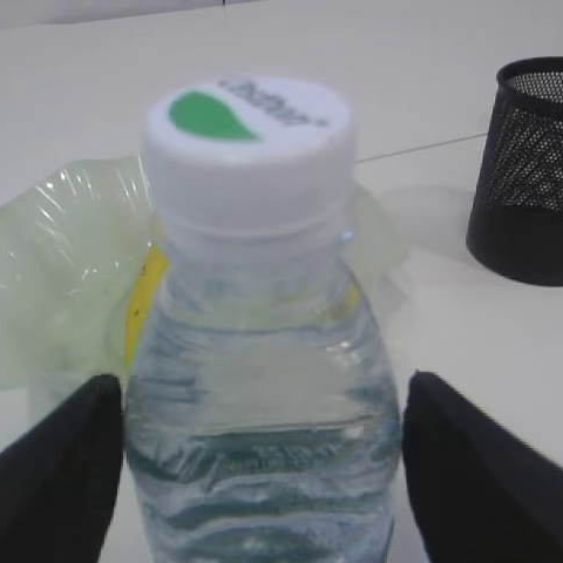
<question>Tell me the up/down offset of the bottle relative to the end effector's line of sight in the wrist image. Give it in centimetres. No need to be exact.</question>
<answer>up by 6</answer>
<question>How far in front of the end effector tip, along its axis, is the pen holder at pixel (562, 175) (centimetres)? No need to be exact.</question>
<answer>19</answer>
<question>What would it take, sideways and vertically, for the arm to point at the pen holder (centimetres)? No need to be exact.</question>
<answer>right by 15, then up by 1</answer>
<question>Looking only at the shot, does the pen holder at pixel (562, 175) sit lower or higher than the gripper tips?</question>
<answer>higher</answer>
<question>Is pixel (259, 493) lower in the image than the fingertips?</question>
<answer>yes</answer>
